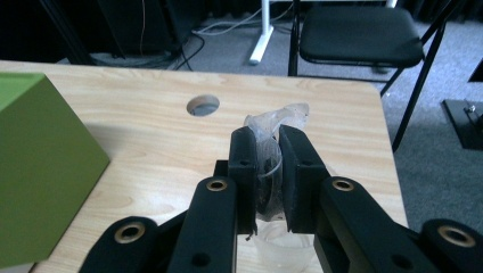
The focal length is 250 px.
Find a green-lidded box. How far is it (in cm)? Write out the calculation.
Position in the image: (54, 159)
Endpoints: (54, 88), (54, 247)
Size in the image = 247 - 88 = 159 px
Real size: about 15.4 cm
Depth = focal length * real size / size in the image = 250 * 15.4 / 159 = 24.2 cm
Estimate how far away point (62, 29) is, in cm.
124.3
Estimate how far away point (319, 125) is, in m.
0.320
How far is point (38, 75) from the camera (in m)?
0.220
